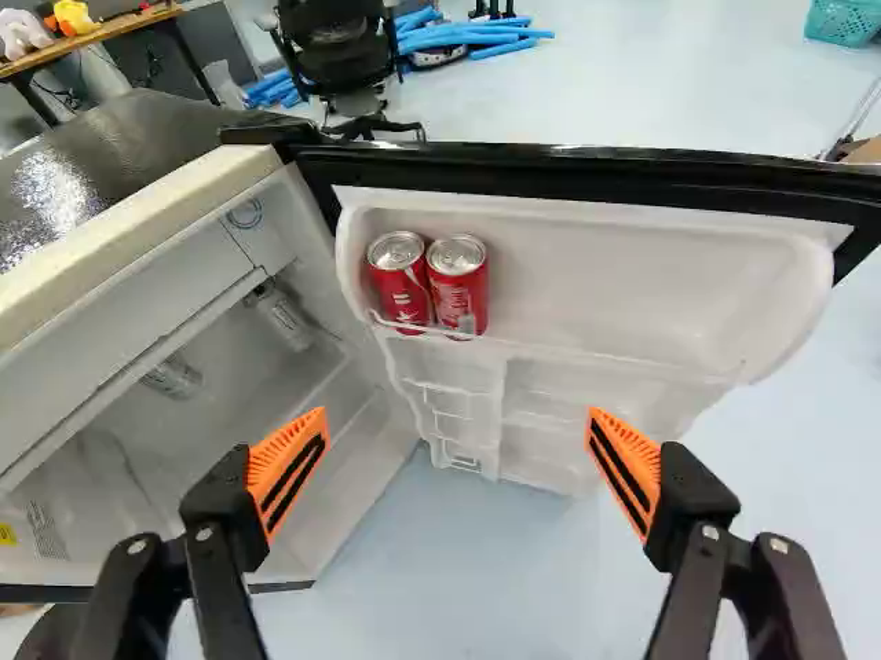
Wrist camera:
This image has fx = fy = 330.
What size is the nearer-to-hinge can along its longest edge?

9.1 centimetres

Q: distance between the nearer-to-hinge can and the door?

19.3 centimetres

What distance separates the door from the camera?

31.4 centimetres

Find the true width of the nearer-to-hinge can.

5.3 centimetres

